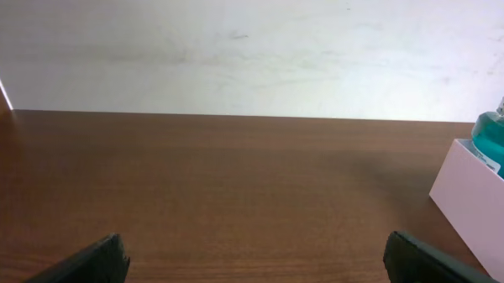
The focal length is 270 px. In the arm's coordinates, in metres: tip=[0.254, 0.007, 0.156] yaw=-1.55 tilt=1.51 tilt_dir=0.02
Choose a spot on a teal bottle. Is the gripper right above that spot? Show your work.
Teal bottle: pixel (499, 132)
Where the gripper would land: below the picture
Offset right in the picture ≈ 0.261 m
Offset up in the picture ≈ 0.196 m
Picture right, in the arm's axes = (cos(yaw), sin(yaw)) = (cos(-1.55), sin(-1.55)) = (0.021, -1.000)
Picture up, in the arm's axes = (-sin(yaw), cos(yaw)) = (1.000, 0.021)
Move = offset right × picture right + offset up × picture up = 0.261 × (0.021, -1.000) + 0.196 × (1.000, 0.021) = (0.201, -0.257) m
New position = tip + move = (0.254, 0.007) + (0.201, -0.257) = (0.455, -0.250) m
Distance to move = √(0.201² + (-0.257)²) = 0.326 m
Lined up (within 0.02 m)? 0.326 ≥ 0.02, so no
